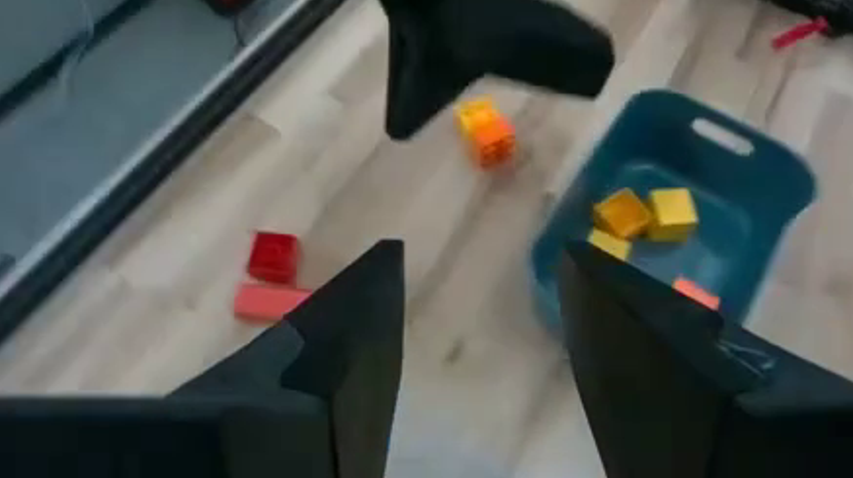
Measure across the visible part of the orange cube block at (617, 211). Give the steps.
Physical size: about 3.6 cm
Edge pixels: (605, 199), (640, 233)
Apparent size = sqrt((640 - 605)^2 + (233 - 199)^2) = 49 px
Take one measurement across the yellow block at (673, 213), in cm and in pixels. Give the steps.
Physical size: about 3.9 cm
Edge pixels: (673, 190), (673, 240)
Apparent size = 240 - 190 = 50 px
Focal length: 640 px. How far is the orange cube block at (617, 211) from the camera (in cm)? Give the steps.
Depth = focal length * physical size / apparent size = 640 * 3.6 / 49 = 47.0 cm
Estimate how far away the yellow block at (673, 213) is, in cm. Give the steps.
Depth = focal length * physical size / apparent size = 640 * 3.9 / 50 = 49.9 cm
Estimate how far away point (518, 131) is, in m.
0.560
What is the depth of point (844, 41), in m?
0.622
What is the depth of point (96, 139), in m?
1.583
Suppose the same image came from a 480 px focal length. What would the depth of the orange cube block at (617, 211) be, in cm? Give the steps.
Depth = focal length * physical size / apparent size = 480 * 3.6 / 49 = 35.3 cm
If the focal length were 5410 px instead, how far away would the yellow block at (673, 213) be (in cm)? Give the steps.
Depth = focal length * physical size / apparent size = 5410 * 3.9 / 50 = 422.0 cm
